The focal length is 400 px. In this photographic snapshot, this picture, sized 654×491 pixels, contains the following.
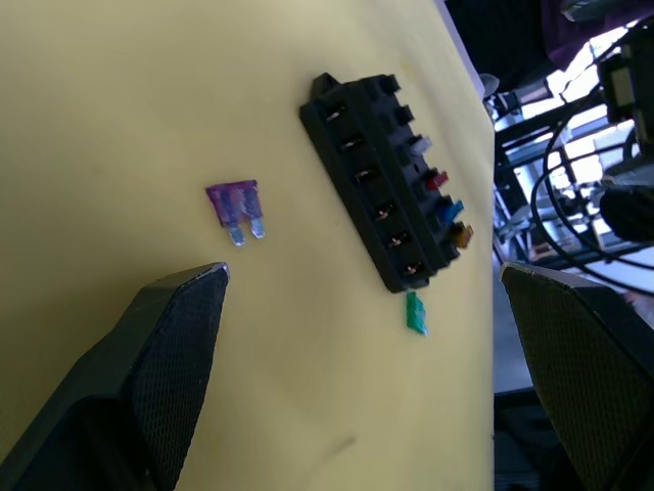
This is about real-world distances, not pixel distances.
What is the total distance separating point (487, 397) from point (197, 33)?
0.743ft

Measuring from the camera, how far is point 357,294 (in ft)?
0.521

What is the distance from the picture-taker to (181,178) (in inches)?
4.24

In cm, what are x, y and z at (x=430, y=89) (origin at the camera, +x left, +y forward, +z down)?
(-8.7, 33.8, -12.8)

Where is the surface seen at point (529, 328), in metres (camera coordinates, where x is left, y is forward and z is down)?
(-0.044, 0.086, 0.019)

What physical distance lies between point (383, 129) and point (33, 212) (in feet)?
0.404

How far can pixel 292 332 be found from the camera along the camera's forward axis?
119 mm

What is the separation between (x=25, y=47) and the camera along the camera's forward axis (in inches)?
3.46

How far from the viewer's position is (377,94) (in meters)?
0.168

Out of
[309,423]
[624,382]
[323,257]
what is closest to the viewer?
[624,382]

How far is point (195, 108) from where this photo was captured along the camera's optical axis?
12.0 centimetres

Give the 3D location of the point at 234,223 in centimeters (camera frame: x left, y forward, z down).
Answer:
(2.7, 11.6, -0.5)

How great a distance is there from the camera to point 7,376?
0.217ft

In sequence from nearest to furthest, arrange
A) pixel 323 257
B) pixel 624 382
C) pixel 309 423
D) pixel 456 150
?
pixel 624 382 < pixel 309 423 < pixel 323 257 < pixel 456 150

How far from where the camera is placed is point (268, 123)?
15.0 centimetres

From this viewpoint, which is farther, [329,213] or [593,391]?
[329,213]

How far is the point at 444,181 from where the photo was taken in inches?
7.10

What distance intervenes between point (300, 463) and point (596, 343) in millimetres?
77

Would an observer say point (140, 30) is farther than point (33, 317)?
Yes

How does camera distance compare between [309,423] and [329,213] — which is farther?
[329,213]

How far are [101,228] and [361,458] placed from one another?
99 mm

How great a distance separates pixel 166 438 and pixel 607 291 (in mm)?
81

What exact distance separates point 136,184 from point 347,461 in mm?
97
